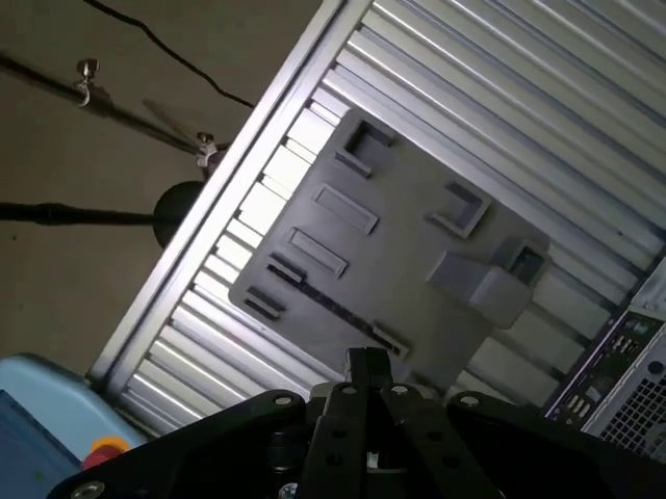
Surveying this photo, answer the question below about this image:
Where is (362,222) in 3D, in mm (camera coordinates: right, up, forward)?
(25, 27, 359)

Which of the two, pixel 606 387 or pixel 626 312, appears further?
pixel 626 312

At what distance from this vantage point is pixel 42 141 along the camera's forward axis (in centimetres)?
114.4

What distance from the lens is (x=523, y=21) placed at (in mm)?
353

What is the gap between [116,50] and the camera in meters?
1.12

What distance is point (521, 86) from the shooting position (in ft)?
1.17

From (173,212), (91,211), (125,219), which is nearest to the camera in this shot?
(91,211)

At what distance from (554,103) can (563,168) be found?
0.06 m

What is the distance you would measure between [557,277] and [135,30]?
4.033 ft

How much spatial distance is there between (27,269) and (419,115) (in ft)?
4.15

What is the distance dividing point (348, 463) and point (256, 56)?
119.7cm

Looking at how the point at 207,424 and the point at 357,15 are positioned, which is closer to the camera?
the point at 207,424

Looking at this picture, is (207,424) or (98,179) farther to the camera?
(98,179)

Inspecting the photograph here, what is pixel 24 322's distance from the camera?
1.18m

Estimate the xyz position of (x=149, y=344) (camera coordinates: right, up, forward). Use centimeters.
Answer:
(-17.3, -8.5, 38.4)

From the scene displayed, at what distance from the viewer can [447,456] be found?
8.1 cm

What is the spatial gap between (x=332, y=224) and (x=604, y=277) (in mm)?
251

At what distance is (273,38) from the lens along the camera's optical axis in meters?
1.10

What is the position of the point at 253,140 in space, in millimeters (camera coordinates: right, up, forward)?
(-72, 102, 369)

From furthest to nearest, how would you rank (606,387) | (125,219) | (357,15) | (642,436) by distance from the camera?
(125,219)
(357,15)
(606,387)
(642,436)

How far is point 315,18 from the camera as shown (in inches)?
14.14

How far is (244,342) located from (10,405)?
20.2cm

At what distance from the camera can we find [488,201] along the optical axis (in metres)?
0.33
